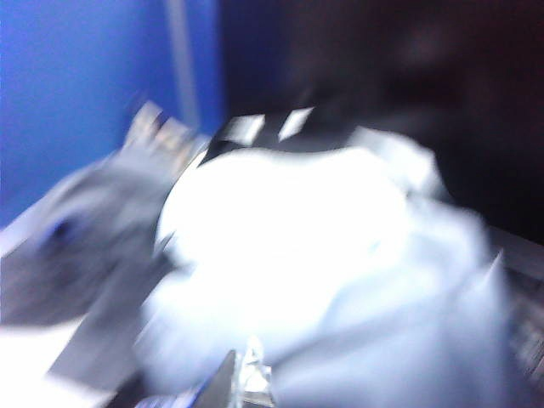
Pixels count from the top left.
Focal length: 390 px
By my estimate, the spot at pixel column 391, row 324 is 30.9 cm from the camera.
The distance between the camera and the spot at pixel column 303, row 19 comes out to 49.5 cm.
From the lens, the spot at pixel column 102, row 308 is about 51.0 cm away.
In this image, the depth of the spot at pixel column 123, row 297 is roughly 50.9 cm.
The spot at pixel column 115, row 200 lies at roughly 47.3 cm from the camera.
The spot at pixel column 138, row 172 sits 51.0 cm from the camera.
